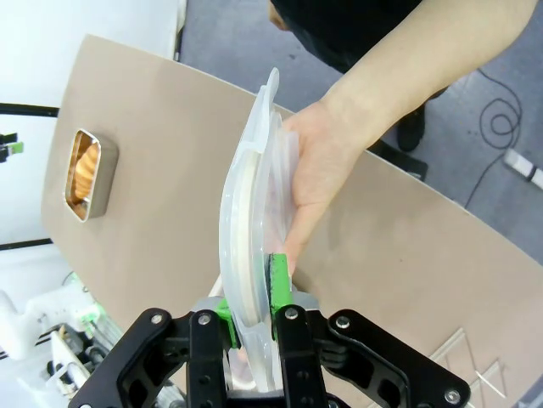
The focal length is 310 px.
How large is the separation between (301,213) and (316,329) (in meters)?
0.136

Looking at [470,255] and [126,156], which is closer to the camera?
[470,255]

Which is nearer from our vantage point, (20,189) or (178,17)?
(20,189)

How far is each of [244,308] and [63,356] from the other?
1.408m

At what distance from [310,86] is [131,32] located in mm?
957

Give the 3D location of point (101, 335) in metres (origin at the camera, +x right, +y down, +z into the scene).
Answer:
(-0.578, 0.421, 0.876)

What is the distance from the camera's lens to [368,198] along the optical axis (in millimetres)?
379

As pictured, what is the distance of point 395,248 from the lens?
370 mm

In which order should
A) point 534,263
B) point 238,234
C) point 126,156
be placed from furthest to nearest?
point 126,156
point 534,263
point 238,234

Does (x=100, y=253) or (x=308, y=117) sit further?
(x=100, y=253)

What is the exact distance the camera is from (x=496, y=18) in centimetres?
17.8

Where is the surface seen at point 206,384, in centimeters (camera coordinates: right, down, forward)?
(-1.8, 4.9, 7.6)

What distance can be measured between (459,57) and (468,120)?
3.384 feet

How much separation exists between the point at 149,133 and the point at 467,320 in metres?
0.595

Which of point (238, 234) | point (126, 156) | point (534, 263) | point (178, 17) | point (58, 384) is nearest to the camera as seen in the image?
point (238, 234)

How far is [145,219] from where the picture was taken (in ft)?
1.822

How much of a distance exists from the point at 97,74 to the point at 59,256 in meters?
1.524

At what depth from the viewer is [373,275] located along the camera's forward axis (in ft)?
1.263

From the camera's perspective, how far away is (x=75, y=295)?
847 mm

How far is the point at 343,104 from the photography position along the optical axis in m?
0.230

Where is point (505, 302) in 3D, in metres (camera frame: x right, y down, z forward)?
(0.303, 0.119, 0.307)

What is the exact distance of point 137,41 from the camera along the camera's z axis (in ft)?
4.406

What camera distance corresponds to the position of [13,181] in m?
1.144
